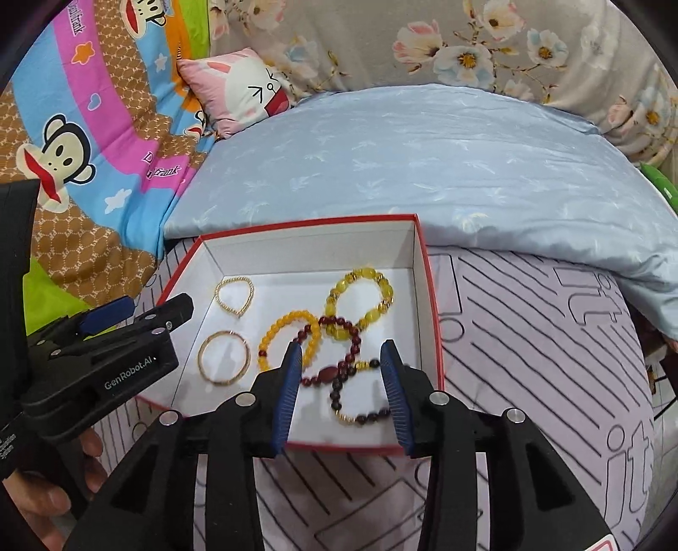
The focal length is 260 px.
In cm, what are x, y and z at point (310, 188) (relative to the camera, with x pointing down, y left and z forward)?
(-12.8, 4.0, 33.3)

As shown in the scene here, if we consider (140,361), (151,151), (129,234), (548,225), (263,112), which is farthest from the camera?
(263,112)

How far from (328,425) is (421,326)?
0.104 meters

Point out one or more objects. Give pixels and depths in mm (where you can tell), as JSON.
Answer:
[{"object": "red-rimmed box", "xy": [430, 297], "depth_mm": 160}, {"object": "tangled dark red bracelet", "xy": [339, 382]}]

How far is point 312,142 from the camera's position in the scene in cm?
46.6

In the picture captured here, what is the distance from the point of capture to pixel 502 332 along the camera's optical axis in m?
0.192

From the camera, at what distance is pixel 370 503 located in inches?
5.04

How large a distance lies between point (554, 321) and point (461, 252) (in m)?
0.124

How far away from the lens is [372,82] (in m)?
0.745

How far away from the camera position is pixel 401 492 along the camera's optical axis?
0.130 metres

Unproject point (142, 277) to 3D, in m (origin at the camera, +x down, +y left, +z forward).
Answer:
(-0.013, 0.321, 0.339)

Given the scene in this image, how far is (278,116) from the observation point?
72.3 centimetres

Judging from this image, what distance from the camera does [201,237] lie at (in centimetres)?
25.8

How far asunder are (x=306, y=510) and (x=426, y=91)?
1.018m

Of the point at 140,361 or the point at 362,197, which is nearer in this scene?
the point at 140,361

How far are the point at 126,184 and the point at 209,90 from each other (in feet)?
1.474

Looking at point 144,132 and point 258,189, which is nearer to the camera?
point 258,189

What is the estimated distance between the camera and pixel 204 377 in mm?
210
